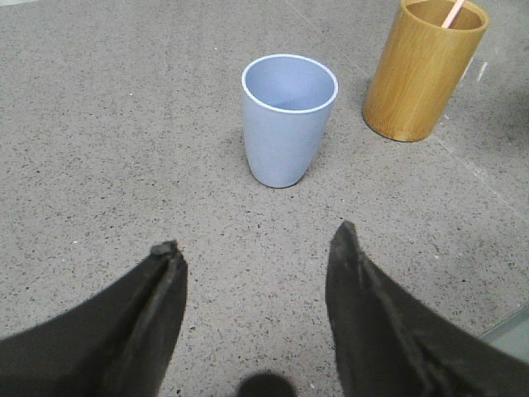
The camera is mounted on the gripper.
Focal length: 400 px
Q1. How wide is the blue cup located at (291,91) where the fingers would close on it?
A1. about 6.8 centimeters

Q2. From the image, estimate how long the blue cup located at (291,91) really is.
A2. about 11.7 centimeters

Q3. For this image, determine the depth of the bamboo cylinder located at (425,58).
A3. about 37.4 centimeters

